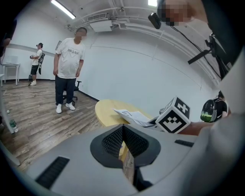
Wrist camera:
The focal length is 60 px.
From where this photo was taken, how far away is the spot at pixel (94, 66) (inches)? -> 77.3 in from the camera.
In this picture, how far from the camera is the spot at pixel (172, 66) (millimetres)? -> It's roughly 1457 mm from the lens.
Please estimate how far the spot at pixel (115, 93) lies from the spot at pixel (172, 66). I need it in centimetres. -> About 217.7 cm, straight-line.
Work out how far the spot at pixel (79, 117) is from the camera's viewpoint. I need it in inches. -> The spot at pixel (79, 117) sits about 41.0 in away.
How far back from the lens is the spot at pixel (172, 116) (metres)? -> Roughly 0.107 m.
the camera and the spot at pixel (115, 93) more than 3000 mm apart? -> No
